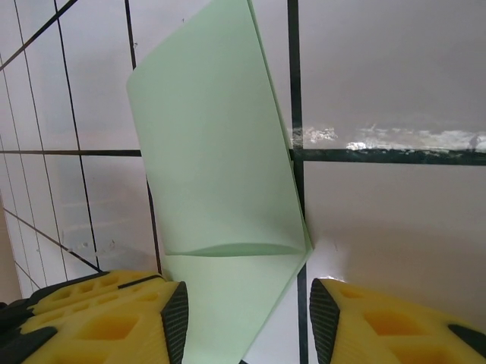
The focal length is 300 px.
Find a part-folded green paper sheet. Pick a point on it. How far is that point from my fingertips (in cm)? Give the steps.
Where the fingertips would meet: at (249, 295), depth ≈ 9.3 cm
Part-folded green paper sheet: at (213, 138), depth ≈ 12.8 cm
Ahead = object depth − fingertip depth = 12.8 − 9.3 = 3.5 cm
Right of the fingertips ≈ -1.4 cm
Down from the fingertips ≈ -5.4 cm
Straight-line distance = √(ahead² + right² + down²) = √(3.5² + (-1.4)² + (-5.4)²) = 6.6 cm
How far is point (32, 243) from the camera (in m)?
0.419
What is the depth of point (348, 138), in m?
0.089
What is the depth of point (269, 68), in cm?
10.3
